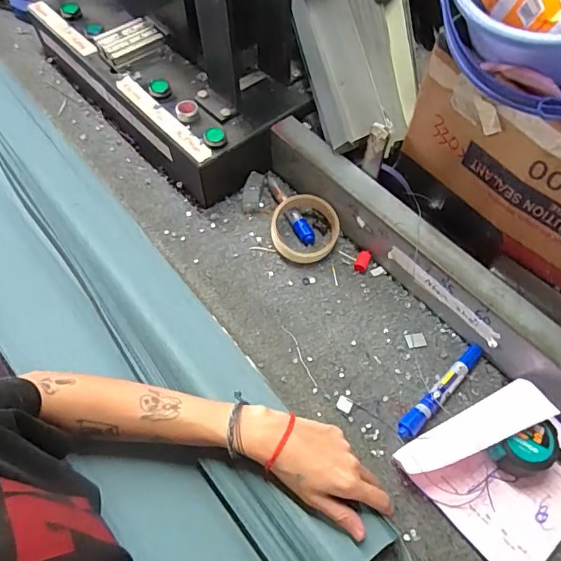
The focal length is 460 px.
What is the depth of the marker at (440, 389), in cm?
50.2
